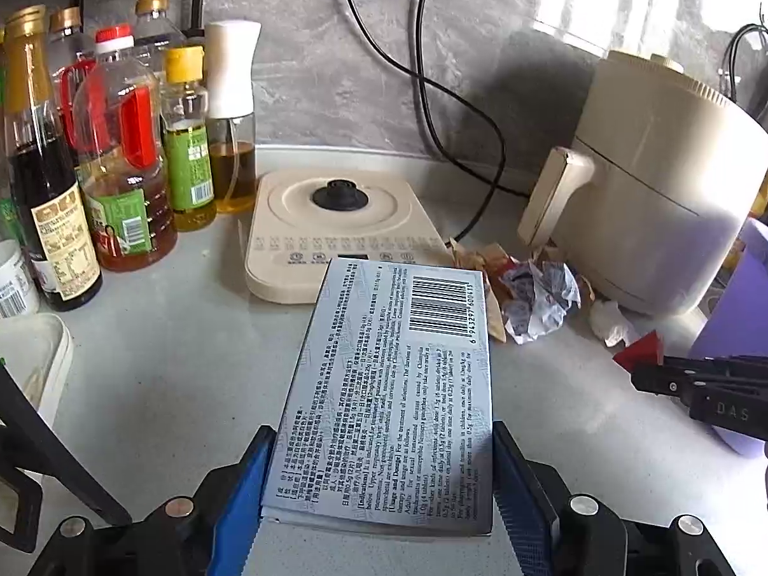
In the real world, how wide is the flat grey box near column 389, row 395 (meters)?
0.062 metres.

Nearer to camera: the counter near column 175, row 382, or the flat grey box near column 389, row 395?
The flat grey box.

